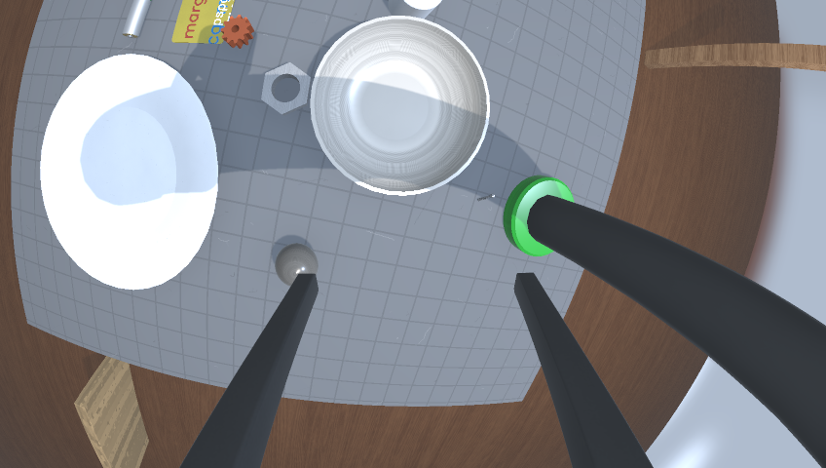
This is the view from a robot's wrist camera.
Please estimate how far the plate at 130,172 lies ahead of the gripper tips along its pointing axis. (in cm) roughly 14.3 centimeters
would 8 centimeters of forward travel leave the gripper short of the battery yes
Is 9.8 centimeters more than the distance from the fingertips to the bowl at 399,105? no
Please estimate the fingertips' distance from the nut. (in cm) roughly 22.5 centimeters
Tell me which way, left or right, the TCP should go for the ball. left
tool tip to the gear, distance please
(in cm) roughly 25.5 centimeters
Shift needed to aim at the battery, excluding any forward motion in cm? left by 24.9 centimeters, up by 15.0 centimeters
The plate at 130,172: lateral and vertical shift needed to align the TCP in cm? left by 26.6 centimeters, up by 0.7 centimeters
